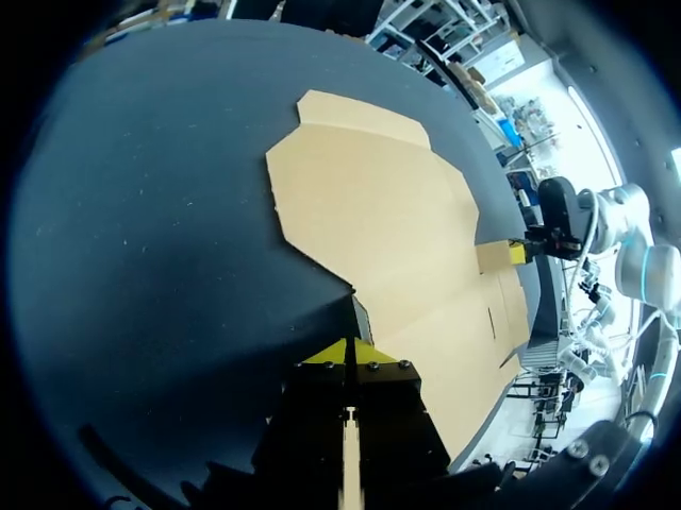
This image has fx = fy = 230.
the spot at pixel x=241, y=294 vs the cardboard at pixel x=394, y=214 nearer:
the spot at pixel x=241, y=294
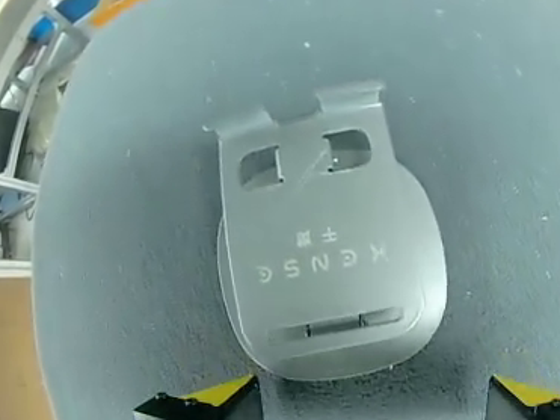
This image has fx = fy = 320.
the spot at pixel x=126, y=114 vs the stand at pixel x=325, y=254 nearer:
the stand at pixel x=325, y=254
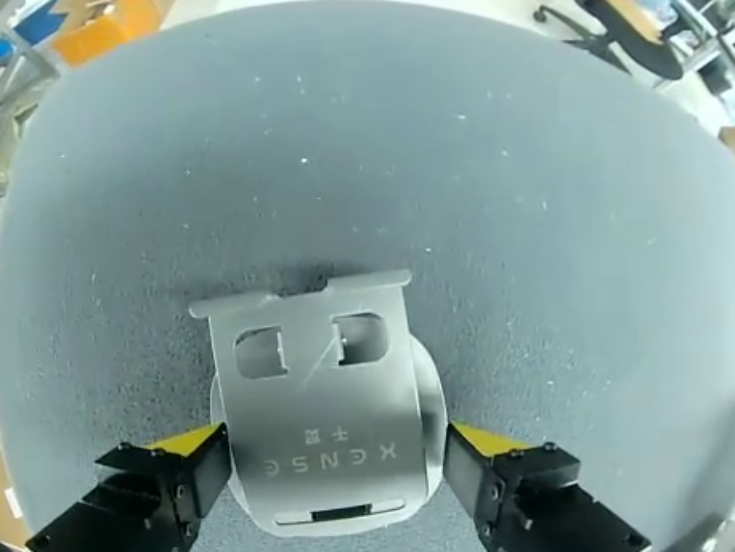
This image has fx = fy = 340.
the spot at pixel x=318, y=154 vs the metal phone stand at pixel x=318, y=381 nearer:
the metal phone stand at pixel x=318, y=381
